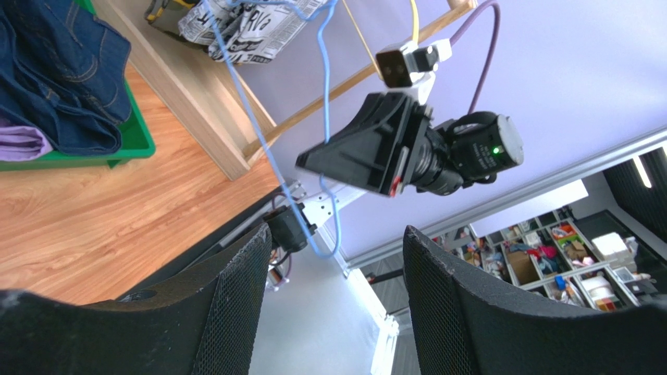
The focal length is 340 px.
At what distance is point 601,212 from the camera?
4.910m

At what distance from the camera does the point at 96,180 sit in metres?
0.495

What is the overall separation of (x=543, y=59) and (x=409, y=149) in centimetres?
58.1

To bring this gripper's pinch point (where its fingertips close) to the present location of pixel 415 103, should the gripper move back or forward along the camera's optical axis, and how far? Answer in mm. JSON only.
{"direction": "forward", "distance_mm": 178}

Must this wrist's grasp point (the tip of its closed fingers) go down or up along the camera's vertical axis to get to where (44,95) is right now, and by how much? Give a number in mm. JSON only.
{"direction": "up", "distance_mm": 126}

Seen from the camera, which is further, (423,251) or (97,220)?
(97,220)

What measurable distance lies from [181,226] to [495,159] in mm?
504

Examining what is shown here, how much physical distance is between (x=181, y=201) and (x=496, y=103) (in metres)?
0.696

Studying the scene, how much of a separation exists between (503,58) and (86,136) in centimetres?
78.3

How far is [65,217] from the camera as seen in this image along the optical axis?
440mm

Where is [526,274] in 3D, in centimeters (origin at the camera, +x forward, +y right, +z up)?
(493.1, 276.7, -123.3)

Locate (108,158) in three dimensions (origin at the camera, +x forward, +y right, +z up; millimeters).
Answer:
(460, -315, 45)

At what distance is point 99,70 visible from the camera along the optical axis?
16.79 inches

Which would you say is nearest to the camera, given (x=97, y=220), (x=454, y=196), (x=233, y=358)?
(x=233, y=358)

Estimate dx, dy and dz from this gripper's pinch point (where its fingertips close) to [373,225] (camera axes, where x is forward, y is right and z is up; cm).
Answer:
(80.5, 10.1, -7.9)

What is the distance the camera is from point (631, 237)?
4.312m

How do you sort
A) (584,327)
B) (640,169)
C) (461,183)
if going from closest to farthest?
(584,327) < (461,183) < (640,169)

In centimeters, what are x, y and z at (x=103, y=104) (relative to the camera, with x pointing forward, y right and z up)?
(44.7, -31.4, 11.5)

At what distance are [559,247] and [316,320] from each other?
17.225 ft

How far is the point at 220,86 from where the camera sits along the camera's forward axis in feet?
2.796

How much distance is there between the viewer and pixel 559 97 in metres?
0.725

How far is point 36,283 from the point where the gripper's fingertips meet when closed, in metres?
0.431

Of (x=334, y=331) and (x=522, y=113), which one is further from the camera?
(x=334, y=331)

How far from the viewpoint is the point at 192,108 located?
2.214ft

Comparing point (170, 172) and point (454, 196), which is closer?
point (170, 172)

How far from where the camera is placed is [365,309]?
988 mm

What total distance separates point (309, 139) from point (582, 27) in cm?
65.2
